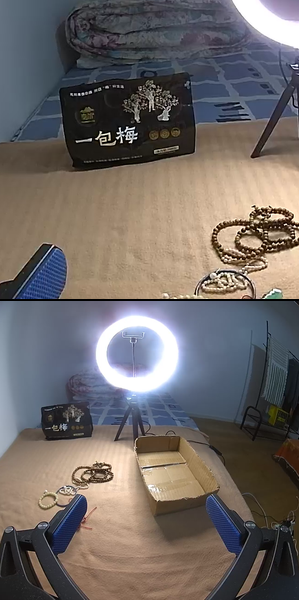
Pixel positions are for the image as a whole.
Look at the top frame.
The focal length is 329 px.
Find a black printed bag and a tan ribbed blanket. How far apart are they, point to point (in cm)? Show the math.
Black printed bag: at (128, 120), depth ≈ 56.5 cm
Tan ribbed blanket: at (111, 225), depth ≈ 45.8 cm
Offset across the image ≈ 16.1 cm
Depth offset = 56.5 - 45.8 = 10.7 cm
Total distance = √(offset across the image² + depth offset²) = √(16.1² + 10.7²) = 19.3 cm
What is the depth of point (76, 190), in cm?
52.6
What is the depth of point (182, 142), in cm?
60.1
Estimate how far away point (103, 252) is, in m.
0.412
